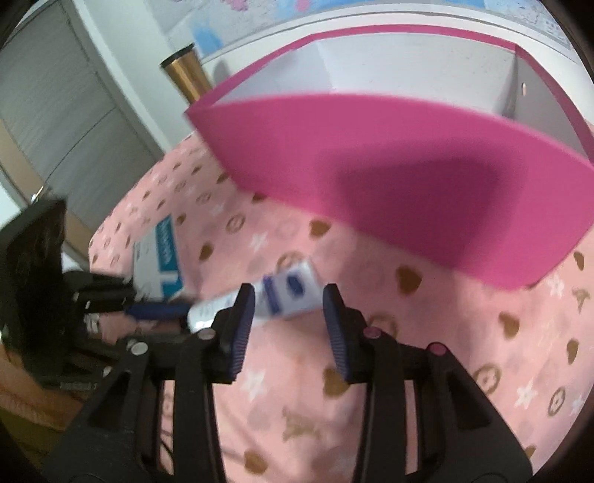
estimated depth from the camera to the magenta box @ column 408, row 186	95 millimeters
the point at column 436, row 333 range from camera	101 millimeters
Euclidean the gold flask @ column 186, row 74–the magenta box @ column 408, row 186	480 millimeters
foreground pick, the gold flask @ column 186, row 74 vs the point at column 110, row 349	the point at column 110, row 349
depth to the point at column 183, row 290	165 millimeters
